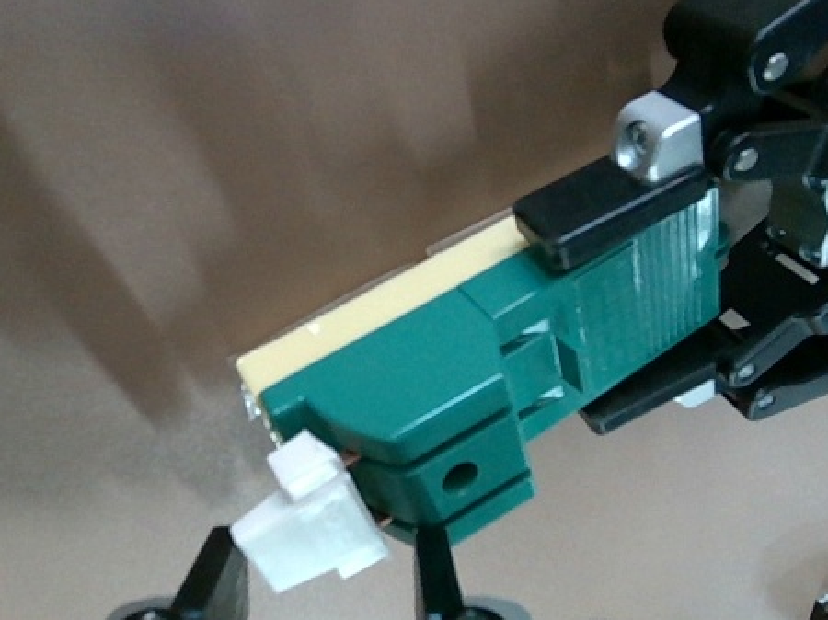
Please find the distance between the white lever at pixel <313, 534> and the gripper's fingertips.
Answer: 2.3 cm, roughly.
